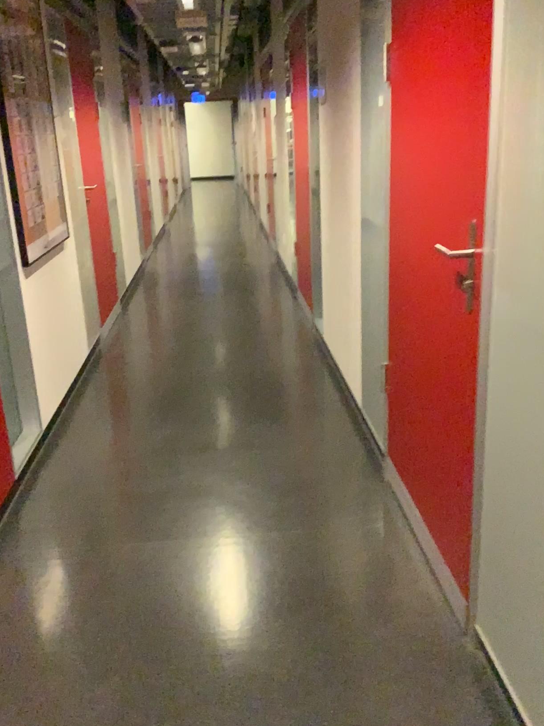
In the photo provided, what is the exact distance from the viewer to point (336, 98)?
368 centimetres

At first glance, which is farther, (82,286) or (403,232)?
(82,286)

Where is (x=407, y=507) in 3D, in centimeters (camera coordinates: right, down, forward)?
(47, 50, 248)

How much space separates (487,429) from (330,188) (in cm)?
261

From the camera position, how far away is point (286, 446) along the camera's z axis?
3227mm

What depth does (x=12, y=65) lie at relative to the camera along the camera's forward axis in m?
3.01

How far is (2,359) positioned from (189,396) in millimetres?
1172

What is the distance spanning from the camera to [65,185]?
4.07 metres

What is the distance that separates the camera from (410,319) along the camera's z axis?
7.74ft

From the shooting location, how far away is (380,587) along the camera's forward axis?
7.29 feet

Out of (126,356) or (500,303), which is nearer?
(500,303)

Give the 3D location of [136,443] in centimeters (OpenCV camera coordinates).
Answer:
(-64, 38, 333)

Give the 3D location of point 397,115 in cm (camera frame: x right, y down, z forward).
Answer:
(41, -81, 231)

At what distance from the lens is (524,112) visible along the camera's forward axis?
53.4 inches

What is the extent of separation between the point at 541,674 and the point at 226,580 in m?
1.08

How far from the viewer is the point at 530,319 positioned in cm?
143

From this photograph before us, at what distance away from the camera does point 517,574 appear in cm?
158

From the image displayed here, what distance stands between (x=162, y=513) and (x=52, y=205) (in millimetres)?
1920

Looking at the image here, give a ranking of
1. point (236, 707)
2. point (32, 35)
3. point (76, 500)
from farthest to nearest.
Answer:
point (32, 35), point (76, 500), point (236, 707)

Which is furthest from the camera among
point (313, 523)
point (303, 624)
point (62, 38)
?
point (62, 38)

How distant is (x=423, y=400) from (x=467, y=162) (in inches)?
31.8

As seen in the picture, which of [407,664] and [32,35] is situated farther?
[32,35]

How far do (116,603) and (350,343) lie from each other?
1991mm
